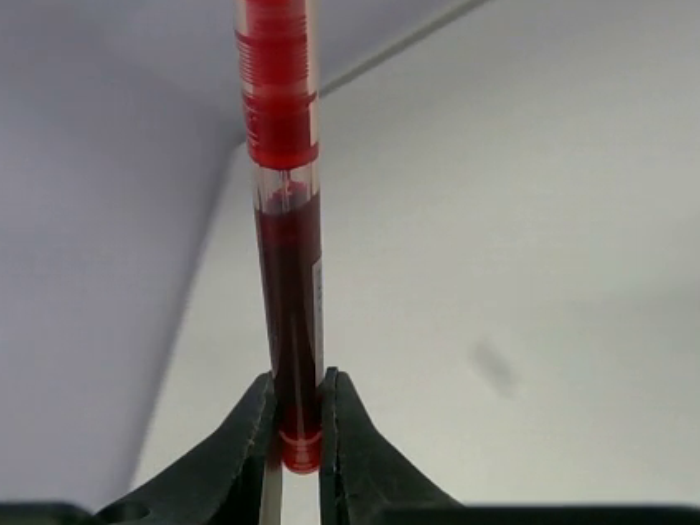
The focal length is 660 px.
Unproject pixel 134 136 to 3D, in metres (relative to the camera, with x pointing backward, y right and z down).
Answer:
(-0.851, -0.281, -0.164)

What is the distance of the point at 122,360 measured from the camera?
2.573ft

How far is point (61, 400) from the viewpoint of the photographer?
0.729m

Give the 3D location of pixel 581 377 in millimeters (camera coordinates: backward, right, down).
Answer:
(-363, 129, 64)

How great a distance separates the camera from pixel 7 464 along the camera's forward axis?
2.230 ft

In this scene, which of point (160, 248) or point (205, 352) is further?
point (160, 248)

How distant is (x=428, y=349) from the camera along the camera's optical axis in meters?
0.465

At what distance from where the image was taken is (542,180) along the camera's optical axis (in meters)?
0.453

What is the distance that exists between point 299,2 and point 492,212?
1.341ft

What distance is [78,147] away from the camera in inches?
31.50

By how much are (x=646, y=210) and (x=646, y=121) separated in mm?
64

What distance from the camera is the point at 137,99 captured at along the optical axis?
0.864 m

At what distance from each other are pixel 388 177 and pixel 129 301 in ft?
1.287

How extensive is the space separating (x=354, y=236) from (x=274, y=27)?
1.702 feet

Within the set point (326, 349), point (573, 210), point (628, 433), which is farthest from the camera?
point (326, 349)

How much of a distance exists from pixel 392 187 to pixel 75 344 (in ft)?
1.400

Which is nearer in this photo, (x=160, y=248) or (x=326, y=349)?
(x=326, y=349)

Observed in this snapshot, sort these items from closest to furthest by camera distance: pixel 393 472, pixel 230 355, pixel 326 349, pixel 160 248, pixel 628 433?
pixel 393 472 → pixel 628 433 → pixel 326 349 → pixel 230 355 → pixel 160 248

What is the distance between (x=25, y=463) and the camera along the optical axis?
27.25 inches

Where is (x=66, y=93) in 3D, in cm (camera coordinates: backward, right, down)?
(-80.3, -34.9, -20.8)

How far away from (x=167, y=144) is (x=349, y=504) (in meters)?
0.860

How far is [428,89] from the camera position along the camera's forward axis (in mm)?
612

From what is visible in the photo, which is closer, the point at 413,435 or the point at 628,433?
the point at 628,433
